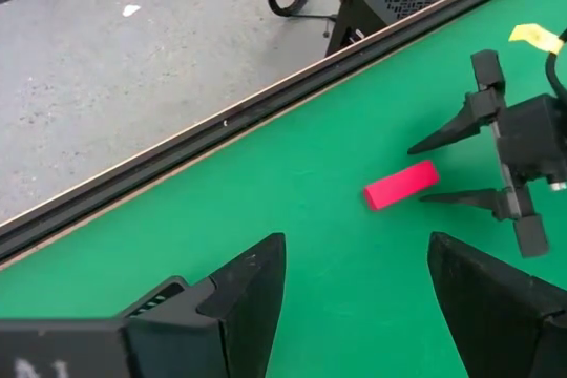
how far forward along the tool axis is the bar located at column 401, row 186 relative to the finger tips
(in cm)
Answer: 21.6cm
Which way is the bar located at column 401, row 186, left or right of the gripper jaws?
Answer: right
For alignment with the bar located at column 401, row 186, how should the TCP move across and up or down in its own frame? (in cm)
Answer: 6.2cm to the right, 5.2cm down
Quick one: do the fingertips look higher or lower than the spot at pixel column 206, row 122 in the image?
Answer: lower
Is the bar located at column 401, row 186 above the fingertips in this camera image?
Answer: yes
